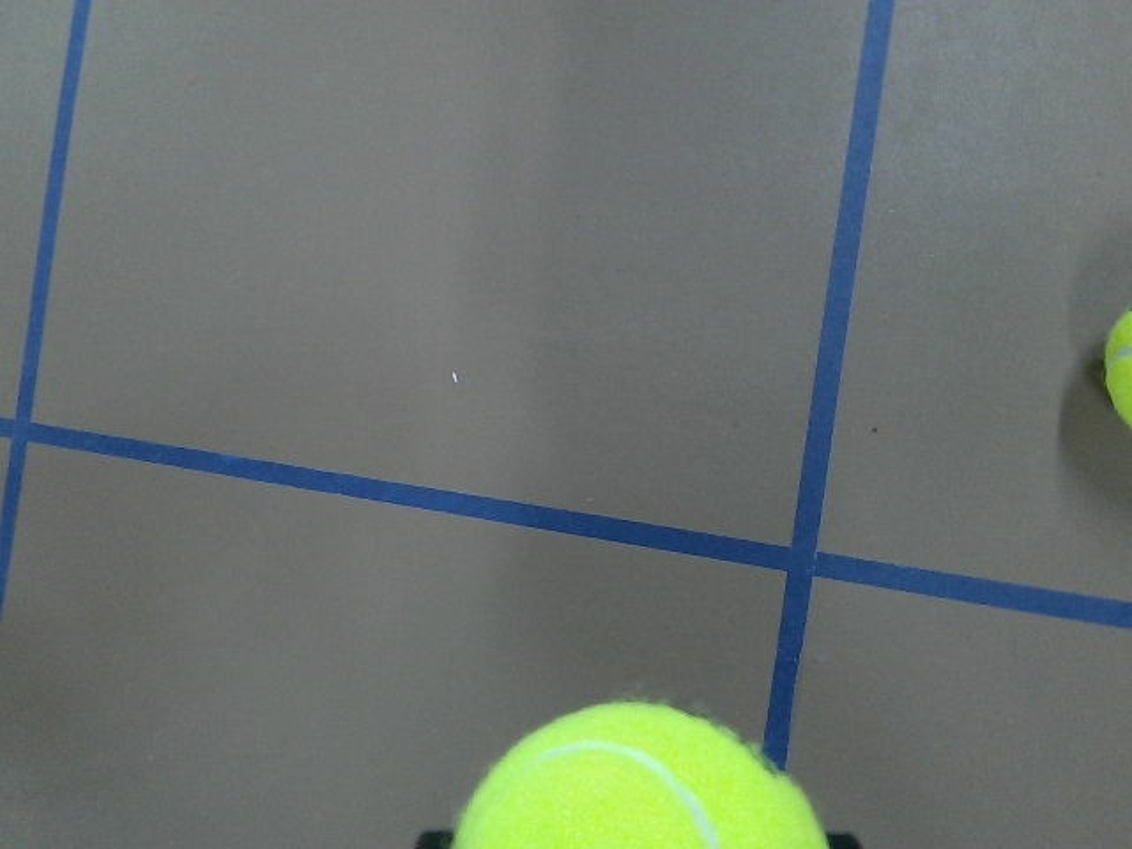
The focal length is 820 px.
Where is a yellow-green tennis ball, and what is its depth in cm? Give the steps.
Location: (1118, 352)
Endpoints: (1118, 321), (1118, 413)
Span in the image = 413 - 321 = 92 px
True span ≈ 3.3 cm
Distance from the camera = focal length * true span / span in the image = 820 * 3.3 / 92 = 29.4 cm
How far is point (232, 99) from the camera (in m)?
0.41
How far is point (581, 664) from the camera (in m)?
0.35
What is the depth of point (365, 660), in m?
0.38
